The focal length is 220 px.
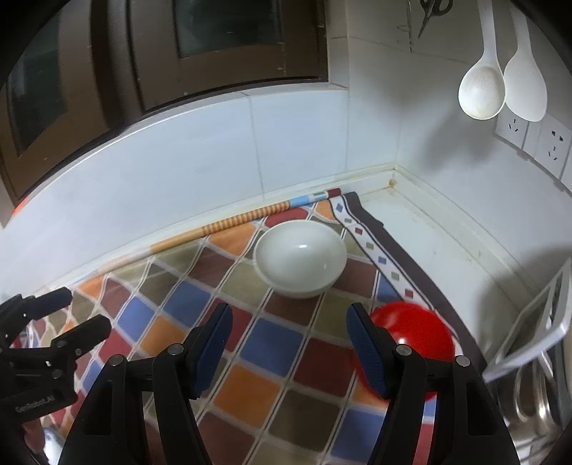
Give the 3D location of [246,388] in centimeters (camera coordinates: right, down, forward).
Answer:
(-5.0, 16.6, 21.5)

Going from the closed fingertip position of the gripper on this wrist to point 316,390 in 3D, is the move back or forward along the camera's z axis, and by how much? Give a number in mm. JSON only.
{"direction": "forward", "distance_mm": 81}

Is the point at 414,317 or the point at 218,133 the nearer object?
the point at 414,317

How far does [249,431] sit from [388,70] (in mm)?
606

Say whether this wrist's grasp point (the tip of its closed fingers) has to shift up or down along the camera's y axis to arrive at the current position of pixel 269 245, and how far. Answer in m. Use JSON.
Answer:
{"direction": "up", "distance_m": 0.037}

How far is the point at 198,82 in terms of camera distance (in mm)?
259

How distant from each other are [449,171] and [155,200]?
0.535 metres

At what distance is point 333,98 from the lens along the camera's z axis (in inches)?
12.24

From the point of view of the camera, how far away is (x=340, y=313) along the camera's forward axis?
0.280 meters

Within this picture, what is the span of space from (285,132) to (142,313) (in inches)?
14.74

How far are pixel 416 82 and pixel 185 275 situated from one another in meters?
0.572

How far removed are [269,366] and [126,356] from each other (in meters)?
0.223

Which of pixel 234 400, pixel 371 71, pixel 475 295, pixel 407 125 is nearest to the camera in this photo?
pixel 234 400

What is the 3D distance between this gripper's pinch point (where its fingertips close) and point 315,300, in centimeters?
17.4

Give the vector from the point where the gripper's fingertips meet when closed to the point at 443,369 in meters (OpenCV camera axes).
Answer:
(0.058, 0.011, -0.070)

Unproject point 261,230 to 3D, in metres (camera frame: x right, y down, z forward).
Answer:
(-0.049, -0.026, 0.383)

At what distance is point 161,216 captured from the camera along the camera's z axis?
1.064 feet

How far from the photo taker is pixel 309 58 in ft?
0.965

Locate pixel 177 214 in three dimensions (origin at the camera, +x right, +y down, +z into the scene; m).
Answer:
(-0.191, -0.053, 0.337)

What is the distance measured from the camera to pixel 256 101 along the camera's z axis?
27.2 centimetres

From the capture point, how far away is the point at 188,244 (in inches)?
13.66

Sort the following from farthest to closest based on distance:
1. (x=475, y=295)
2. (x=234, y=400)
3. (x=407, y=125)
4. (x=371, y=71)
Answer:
(x=407, y=125) > (x=371, y=71) > (x=475, y=295) > (x=234, y=400)

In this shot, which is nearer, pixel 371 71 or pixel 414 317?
pixel 414 317

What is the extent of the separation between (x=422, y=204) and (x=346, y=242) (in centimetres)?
22.0

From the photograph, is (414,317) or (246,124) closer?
(414,317)

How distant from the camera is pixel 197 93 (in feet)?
0.884

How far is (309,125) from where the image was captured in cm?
33.2
